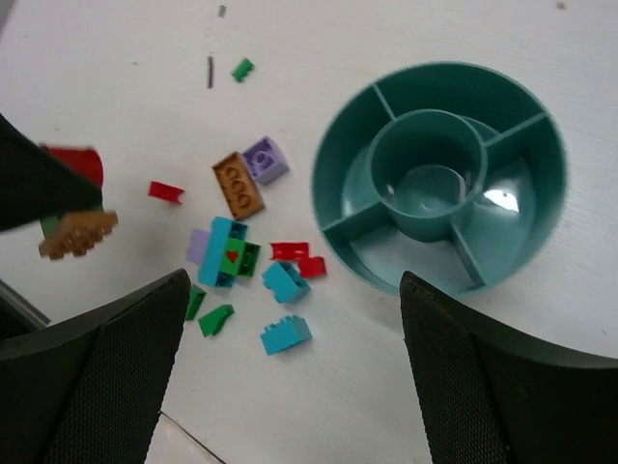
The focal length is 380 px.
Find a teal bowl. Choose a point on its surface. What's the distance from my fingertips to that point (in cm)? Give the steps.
Where the fingertips would meet: at (293, 279), depth ≈ 14.9 cm
Teal bowl: at (440, 164), depth ≈ 29.0 cm
Forward = object depth − fingertip depth = 29.0 − 14.9 = 14.1 cm
Right of the fingertips ≈ 10.7 cm
Down from the fingertips ≈ -7.2 cm
Straight-line distance = √(forward² + right² + down²) = √(14.1² + 10.7² + (-7.2)²) = 19.1 cm
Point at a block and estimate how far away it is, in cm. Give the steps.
Position in the image: (282, 335)
Opposite edges: (263, 343), (306, 324)
Size in the image = √((306 − 263)² + (343 − 324)²) = 47 px
Physical size ≈ 4.1 cm
Distance = focal length × physical size ÷ size in the image = 380 × 4.1 ÷ 47 = 33.1 cm
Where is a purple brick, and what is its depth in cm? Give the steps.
Position in the image: (265, 161)
Opposite edges: (254, 146), (275, 177)
Size in the image = √((275 − 254)² + (177 − 146)²) = 37 px
Physical size ≈ 3.6 cm
Distance = focal length × physical size ÷ size in the image = 380 × 3.6 ÷ 37 = 37.0 cm
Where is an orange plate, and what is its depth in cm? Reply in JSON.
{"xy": [238, 188], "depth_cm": 37.0}
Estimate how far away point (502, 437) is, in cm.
7.1
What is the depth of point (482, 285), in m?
0.218
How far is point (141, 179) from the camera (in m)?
0.430
